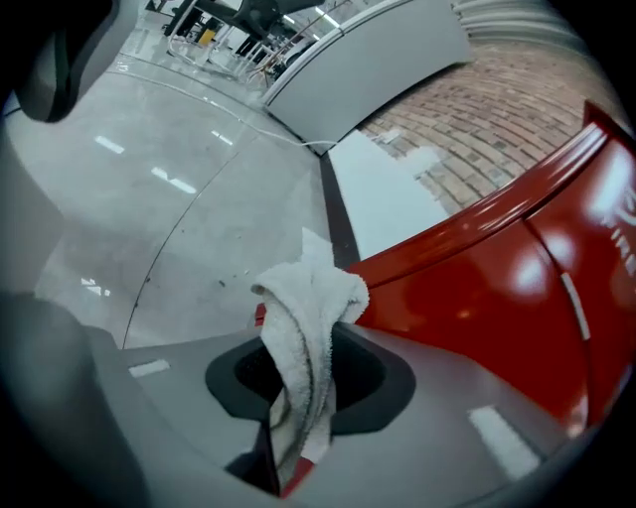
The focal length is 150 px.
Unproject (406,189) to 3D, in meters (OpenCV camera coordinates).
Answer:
(0.303, -0.201, 0.434)

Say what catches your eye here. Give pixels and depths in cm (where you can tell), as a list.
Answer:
- glossy red box [497,289]
- cloth [304,337]: 7.3 cm

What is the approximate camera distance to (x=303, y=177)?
63.0cm

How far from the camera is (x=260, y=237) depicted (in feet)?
1.007

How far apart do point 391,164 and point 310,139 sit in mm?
640

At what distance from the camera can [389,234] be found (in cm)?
39.2

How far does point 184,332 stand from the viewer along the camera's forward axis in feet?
0.456

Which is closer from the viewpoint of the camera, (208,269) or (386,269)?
(386,269)

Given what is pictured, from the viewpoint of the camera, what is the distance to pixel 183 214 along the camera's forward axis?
20.4 centimetres

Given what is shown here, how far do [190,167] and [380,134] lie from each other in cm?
90.9

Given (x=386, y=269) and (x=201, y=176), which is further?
(x=201, y=176)

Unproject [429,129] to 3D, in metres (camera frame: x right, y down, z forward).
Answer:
(0.490, -0.516, 0.447)

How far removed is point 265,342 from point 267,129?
878mm

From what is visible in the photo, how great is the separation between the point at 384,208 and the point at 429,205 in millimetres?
138

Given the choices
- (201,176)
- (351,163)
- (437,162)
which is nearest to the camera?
(201,176)

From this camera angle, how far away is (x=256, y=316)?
0.204m

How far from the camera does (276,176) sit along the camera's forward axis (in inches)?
18.55

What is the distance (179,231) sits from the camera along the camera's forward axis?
0.621 feet
